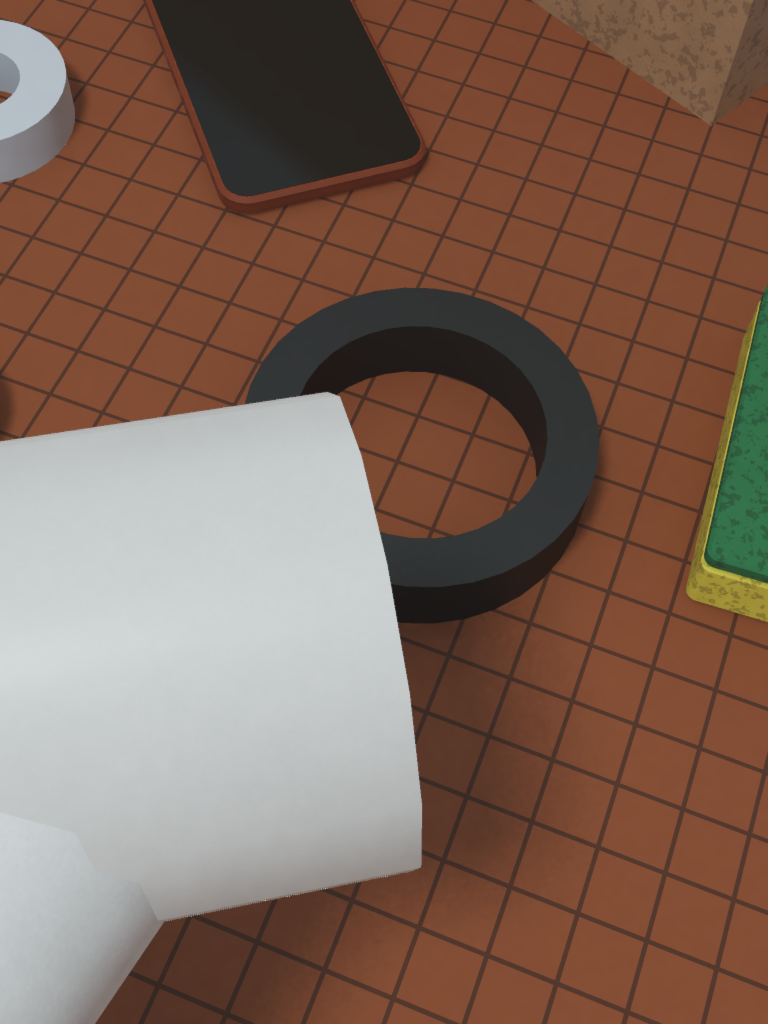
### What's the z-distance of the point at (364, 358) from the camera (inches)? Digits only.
16.1

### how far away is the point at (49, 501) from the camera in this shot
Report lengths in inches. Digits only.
7.2

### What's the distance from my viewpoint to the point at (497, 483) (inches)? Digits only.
15.8

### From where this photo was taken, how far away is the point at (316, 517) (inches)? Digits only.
7.2

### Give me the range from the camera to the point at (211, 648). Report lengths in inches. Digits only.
6.9

